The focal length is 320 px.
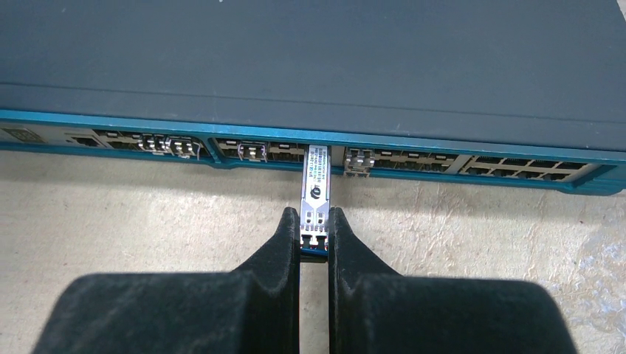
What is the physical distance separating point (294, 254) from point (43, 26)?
204 millimetres

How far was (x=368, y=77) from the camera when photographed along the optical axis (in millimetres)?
168

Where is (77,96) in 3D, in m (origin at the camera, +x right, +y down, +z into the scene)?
(-0.123, -0.043, 0.161)

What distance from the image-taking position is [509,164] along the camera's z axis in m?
0.167

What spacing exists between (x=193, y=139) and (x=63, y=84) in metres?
0.076

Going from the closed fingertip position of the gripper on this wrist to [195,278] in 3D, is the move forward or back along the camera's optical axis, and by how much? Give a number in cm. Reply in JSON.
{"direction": "back", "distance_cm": 11.2}

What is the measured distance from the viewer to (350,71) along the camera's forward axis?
0.170 meters

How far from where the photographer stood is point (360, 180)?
19.0 cm

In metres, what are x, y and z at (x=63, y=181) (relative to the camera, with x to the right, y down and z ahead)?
(-0.151, 0.000, 0.188)

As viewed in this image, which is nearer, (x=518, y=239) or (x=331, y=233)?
(x=331, y=233)

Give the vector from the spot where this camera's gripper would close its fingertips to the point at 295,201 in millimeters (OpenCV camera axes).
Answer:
(-12, -14, 37)

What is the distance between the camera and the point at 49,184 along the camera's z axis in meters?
0.187

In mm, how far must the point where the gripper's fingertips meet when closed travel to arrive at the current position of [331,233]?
38

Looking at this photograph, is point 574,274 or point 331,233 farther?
point 574,274

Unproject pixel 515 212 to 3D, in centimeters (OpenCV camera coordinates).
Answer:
(11.3, 1.8, 18.3)

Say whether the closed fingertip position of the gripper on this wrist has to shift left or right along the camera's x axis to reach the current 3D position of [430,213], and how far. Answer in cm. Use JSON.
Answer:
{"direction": "right", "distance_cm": 6.5}

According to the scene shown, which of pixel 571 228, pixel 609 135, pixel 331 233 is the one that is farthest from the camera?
pixel 571 228

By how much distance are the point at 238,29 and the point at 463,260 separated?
179 millimetres

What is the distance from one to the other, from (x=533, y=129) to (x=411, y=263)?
91mm

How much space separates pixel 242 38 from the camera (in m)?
0.178

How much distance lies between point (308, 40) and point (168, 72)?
7.7 cm

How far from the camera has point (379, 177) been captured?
7.48 inches

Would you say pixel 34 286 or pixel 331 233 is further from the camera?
pixel 34 286

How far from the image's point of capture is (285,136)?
15.4 cm

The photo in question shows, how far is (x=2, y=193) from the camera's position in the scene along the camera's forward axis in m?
0.185

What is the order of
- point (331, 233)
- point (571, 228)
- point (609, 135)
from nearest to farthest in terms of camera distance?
point (331, 233) < point (609, 135) < point (571, 228)
